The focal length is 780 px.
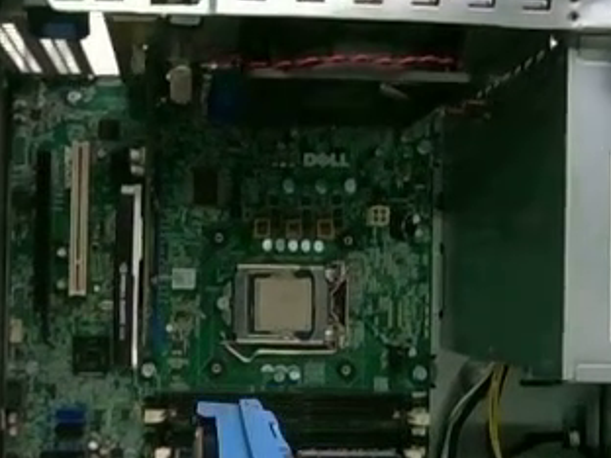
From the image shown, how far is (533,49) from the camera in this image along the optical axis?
35.1cm

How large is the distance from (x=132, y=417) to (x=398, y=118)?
217 millimetres

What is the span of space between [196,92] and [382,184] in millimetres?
119

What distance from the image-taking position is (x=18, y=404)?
0.41m

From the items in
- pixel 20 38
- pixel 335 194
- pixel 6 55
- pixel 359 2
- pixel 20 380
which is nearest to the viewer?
pixel 359 2

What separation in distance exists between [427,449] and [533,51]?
22.8 cm

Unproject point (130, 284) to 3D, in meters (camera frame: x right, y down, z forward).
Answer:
(-0.084, 0.027, 0.363)

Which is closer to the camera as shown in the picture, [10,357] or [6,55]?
[6,55]

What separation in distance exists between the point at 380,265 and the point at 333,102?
12.7 centimetres

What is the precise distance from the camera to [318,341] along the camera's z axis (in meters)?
0.44

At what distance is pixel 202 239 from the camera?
1.447 ft

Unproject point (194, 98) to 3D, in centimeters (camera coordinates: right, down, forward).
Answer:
(-6.4, -7.4, 44.3)

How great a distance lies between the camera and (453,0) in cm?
30.9

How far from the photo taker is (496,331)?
1.284ft

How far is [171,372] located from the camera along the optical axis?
1.416ft

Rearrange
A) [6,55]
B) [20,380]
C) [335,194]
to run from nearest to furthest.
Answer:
[6,55] < [20,380] < [335,194]

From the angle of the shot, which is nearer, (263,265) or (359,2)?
(359,2)

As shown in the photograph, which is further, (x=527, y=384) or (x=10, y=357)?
(x=527, y=384)

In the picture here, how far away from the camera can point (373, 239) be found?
1.500 feet

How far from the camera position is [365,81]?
332mm

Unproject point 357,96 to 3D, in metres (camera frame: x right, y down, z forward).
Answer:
(0.022, -0.058, 0.354)

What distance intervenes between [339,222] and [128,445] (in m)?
0.18
